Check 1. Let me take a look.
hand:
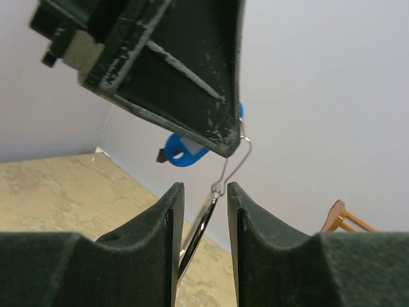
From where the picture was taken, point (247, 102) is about 71.7 centimetres away.
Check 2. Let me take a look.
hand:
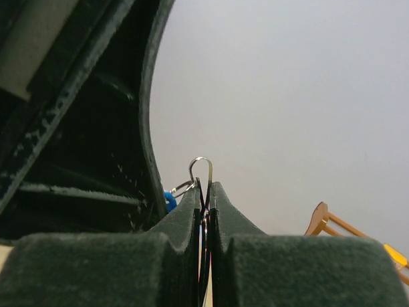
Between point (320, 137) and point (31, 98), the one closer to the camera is point (31, 98).
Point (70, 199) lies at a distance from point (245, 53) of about 67.1 centimetres.
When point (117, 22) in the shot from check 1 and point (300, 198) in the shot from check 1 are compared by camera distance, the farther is point (300, 198) in the shot from check 1.
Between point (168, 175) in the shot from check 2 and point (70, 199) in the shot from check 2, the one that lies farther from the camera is point (168, 175) in the shot from check 2.
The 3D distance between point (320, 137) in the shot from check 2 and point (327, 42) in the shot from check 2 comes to 22.3 centimetres.
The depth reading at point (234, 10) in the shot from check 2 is 68.4 centimetres.
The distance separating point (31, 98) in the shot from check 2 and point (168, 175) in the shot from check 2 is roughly 75.8 centimetres.
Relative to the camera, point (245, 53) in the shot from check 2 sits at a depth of 68.6 centimetres.
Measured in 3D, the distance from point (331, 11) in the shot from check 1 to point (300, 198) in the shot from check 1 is 45.7 centimetres.
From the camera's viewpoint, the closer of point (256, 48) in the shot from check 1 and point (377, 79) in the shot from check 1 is point (377, 79) in the shot from check 1.
